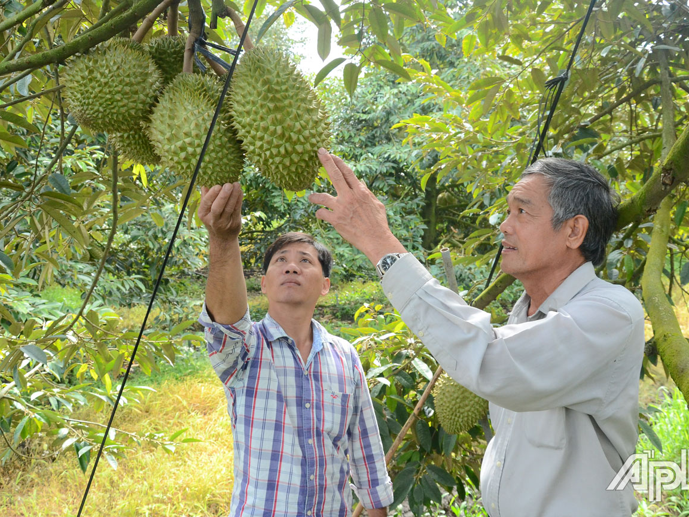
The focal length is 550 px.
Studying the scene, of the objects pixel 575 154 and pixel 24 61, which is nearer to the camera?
pixel 24 61

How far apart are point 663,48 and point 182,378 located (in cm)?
499

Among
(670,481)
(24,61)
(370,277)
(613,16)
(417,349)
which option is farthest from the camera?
(370,277)

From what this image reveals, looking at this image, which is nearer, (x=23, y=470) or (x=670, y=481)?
(x=670, y=481)

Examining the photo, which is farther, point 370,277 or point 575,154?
point 370,277

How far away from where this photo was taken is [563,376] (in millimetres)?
1039

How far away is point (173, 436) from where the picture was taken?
7.47 feet

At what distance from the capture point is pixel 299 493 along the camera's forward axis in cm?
152

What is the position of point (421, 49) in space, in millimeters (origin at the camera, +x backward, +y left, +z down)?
(-7744, -1082, -2929)

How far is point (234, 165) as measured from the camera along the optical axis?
0.86 meters

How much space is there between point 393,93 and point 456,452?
570 cm

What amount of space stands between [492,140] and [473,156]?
0.61 ft

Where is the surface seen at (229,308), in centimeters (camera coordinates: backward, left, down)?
(-142, 29, 13)

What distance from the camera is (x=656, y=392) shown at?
5.13m

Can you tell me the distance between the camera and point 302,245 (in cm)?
189

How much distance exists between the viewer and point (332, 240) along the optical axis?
6.86 m

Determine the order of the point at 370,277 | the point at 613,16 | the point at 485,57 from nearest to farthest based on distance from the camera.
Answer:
the point at 613,16 → the point at 485,57 → the point at 370,277

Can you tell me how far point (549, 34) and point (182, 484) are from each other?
10.9 feet

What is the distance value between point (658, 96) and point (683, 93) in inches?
24.0

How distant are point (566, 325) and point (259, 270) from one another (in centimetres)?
899

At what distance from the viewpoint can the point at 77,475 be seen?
3810mm

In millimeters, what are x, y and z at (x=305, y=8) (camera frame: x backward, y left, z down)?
(-900, 63, -405)

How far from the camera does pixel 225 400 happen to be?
5146 millimetres
